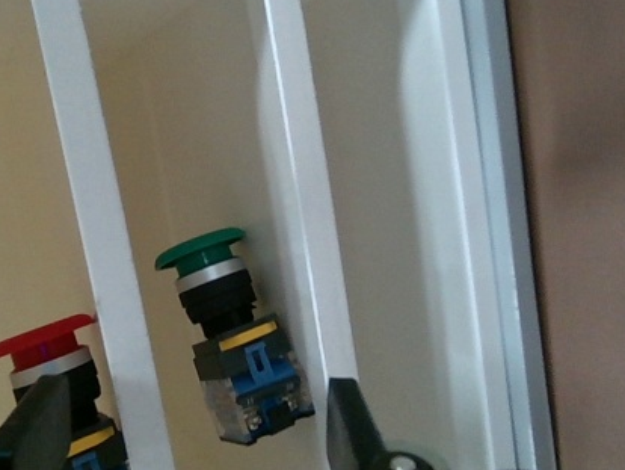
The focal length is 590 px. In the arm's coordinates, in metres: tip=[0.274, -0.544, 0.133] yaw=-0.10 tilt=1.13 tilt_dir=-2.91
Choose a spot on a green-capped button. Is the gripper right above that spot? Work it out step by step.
Green-capped button: at (206, 256)
Spot straight below the gripper: (195, 421)
Offset right in the image ≈ -0.067 m
Offset up in the image ≈ 0.013 m
Image right, in the arm's axes = (cos(yaw), sin(yaw)) = (cos(-0.10), sin(-0.10)) = (0.995, -0.100)
Image up, in the arm's axes = (-sin(yaw), cos(yaw)) = (0.100, 0.995)
Move = offset right * image right + offset up * image up = -0.067 * (0.995, -0.100) + 0.013 * (0.100, 0.995) = (-0.065, 0.020) m
Target = tip + move = (0.274, -0.544) + (-0.065, 0.020) = (0.209, -0.524) m
Length of the move = sqrt((-0.065)^2 + 0.020^2) = 0.068 m
Lined up (within 0.02 m)? 0.068 >= 0.02, so no
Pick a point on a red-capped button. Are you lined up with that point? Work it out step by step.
Red-capped button: at (44, 345)
Spot straight below the gripper: (195, 421)
Offset right in the image ≈ -0.056 m
Offset up in the image ≈ -0.001 m
Image right, in the arm's axes = (cos(yaw), sin(yaw)) = (cos(-0.10), sin(-0.10)) = (0.995, -0.100)
Image up, in the arm's axes = (-sin(yaw), cos(yaw)) = (0.100, 0.995)
Move = offset right * image right + offset up * image up = -0.056 * (0.995, -0.100) + (-0.001) * (0.100, 0.995) = (-0.056, 0.005) m
Target = tip + move = (0.274, -0.544) + (-0.056, 0.005) = (0.218, -0.539) m
Length of the move = sqrt((-0.056)^2 + 0.005^2) = 0.056 m
Lined up (within 0.02 m)? 0.056 >= 0.02, so no
